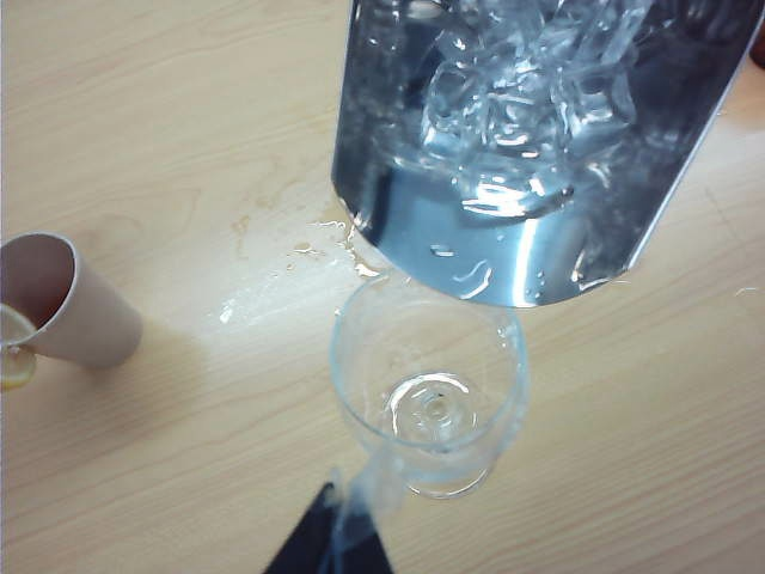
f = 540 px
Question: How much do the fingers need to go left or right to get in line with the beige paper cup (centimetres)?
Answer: 18.9 cm to the left

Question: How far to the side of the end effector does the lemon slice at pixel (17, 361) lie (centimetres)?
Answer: 21.3 cm to the left

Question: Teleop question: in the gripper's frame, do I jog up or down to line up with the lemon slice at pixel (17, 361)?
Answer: down

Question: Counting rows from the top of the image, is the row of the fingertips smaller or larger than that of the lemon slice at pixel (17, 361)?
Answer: larger

